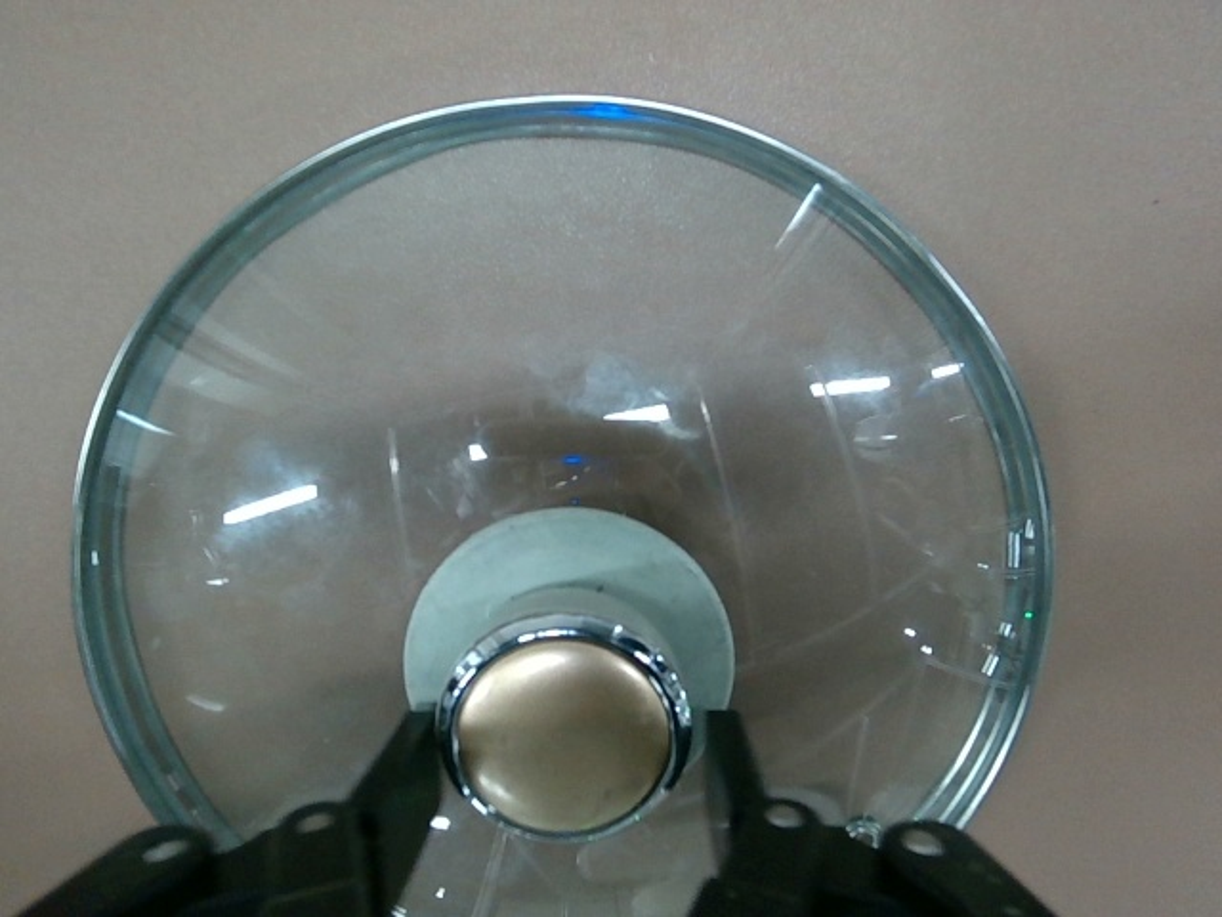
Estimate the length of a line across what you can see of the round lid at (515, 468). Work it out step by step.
Actual span: about 23.5 cm
Edges: (80, 472), (1036, 464)
Span in the image = sqrt((1036 - 80)^2 + (472 - 464)^2) = 956 px
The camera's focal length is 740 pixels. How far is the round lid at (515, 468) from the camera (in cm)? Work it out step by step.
Depth = focal length * actual span / span in the image = 740 * 23.5 / 956 = 18.2 cm
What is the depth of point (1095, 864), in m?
0.207
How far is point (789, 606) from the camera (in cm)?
18.9
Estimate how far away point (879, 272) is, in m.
0.174
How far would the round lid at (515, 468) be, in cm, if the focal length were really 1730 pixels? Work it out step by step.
Depth = focal length * actual span / span in the image = 1730 * 23.5 / 956 = 42.5 cm
